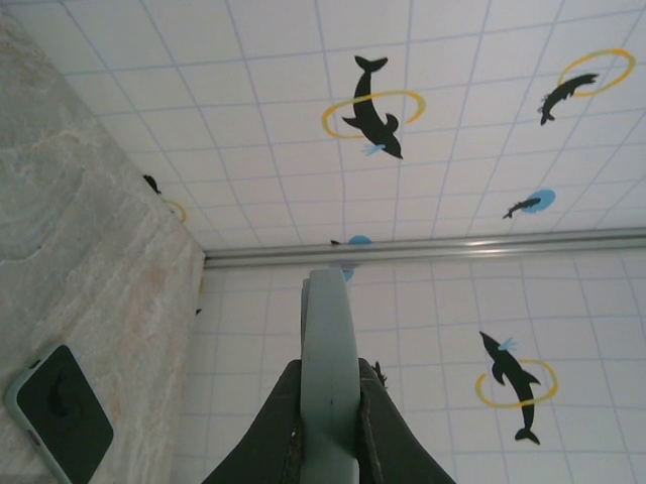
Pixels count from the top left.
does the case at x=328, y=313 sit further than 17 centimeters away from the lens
no
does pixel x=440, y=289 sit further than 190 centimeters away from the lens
no
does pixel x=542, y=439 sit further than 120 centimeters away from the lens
no
